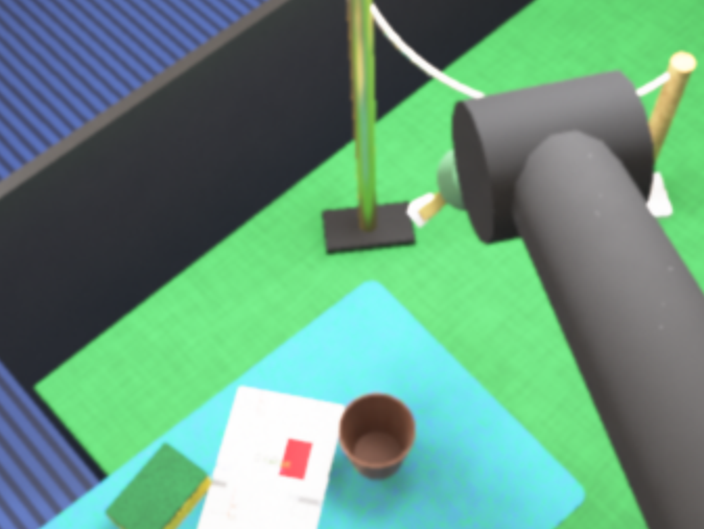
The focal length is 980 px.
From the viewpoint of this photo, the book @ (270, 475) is 108.8 centimeters away.
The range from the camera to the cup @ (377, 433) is 111.3 centimeters.
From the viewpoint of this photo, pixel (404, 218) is 125.1 centimeters away.
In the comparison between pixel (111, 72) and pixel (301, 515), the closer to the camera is pixel (301, 515).
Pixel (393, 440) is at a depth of 110.9 centimeters.
